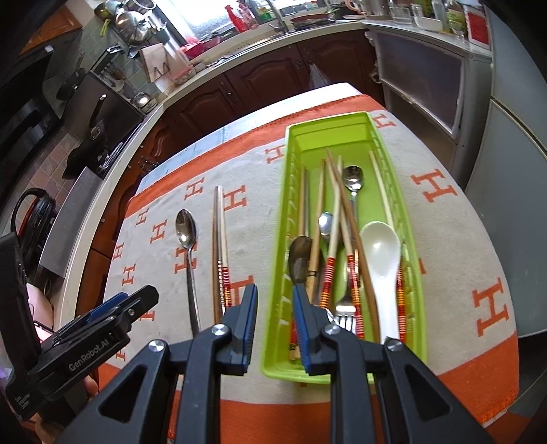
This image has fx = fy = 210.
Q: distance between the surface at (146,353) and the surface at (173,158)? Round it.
59 cm

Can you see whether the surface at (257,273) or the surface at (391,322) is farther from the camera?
the surface at (257,273)

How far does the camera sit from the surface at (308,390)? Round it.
15 cm

